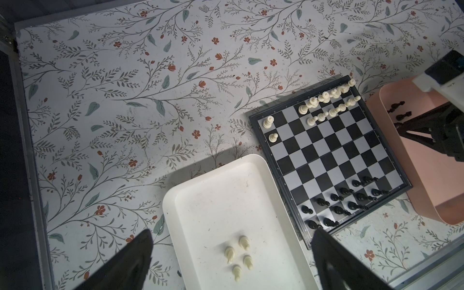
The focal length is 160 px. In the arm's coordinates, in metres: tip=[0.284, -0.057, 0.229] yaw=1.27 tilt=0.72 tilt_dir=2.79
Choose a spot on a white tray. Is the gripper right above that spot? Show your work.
White tray: pixel (228, 204)
Spot straight below the gripper: (224, 205)
Offset right in the picture ≈ 0.006 m
Offset up in the picture ≈ 0.001 m
Picture right, in the arm's axes = (cos(yaw), sin(yaw)) = (cos(1.27), sin(1.27)) = (0.296, 0.955)
Picture up, in the arm's axes = (-sin(yaw), cos(yaw)) = (-0.955, 0.296)
Move = offset right × picture right + offset up × picture up = 0.006 × (0.296, 0.955) + 0.001 × (-0.955, 0.296) = (0.001, 0.006) m
New position = tip + move = (0.284, -0.057) + (0.001, 0.006) = (0.285, -0.051) m
Distance to move = √(0.001² + 0.006²) = 0.006 m
Lined up (within 0.02 m)? 0.006 < 0.02, so yes
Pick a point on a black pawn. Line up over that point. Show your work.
Black pawn: pixel (321, 201)
Spot straight below the gripper: (224, 205)
Offset right in the picture ≈ 0.176 m
Offset up in the picture ≈ 0.005 m
Picture right, in the arm's axes = (cos(yaw), sin(yaw)) = (cos(1.27), sin(1.27)) = (0.296, 0.955)
Picture up, in the arm's axes = (-sin(yaw), cos(yaw)) = (-0.955, 0.296)
Move = offset right × picture right + offset up × picture up = 0.176 × (0.296, 0.955) + 0.005 × (-0.955, 0.296) = (0.047, 0.170) m
New position = tip + move = (0.284, -0.057) + (0.047, 0.170) = (0.331, 0.113) m
Distance to move = √(0.047² + 0.170²) = 0.176 m
Lined up before moving (within 0.02 m)? 0.176 ≥ 0.02, so no
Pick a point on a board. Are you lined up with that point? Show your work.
Board: pixel (327, 154)
Spot straight below the gripper: (224, 205)
Offset right in the picture ≈ 0.201 m
Offset up in the picture ≈ 0.088 m
Picture right, in the arm's axes = (cos(yaw), sin(yaw)) = (cos(1.27), sin(1.27)) = (0.296, 0.955)
Picture up, in the arm's axes = (-sin(yaw), cos(yaw)) = (-0.955, 0.296)
Move = offset right × picture right + offset up × picture up = 0.201 × (0.296, 0.955) + 0.088 × (-0.955, 0.296) = (-0.025, 0.218) m
New position = tip + move = (0.284, -0.057) + (-0.025, 0.218) = (0.259, 0.161) m
Distance to move = √((-0.025)² + 0.218²) = 0.219 m
Lined up (within 0.02 m)? 0.219 ≥ 0.02, so no
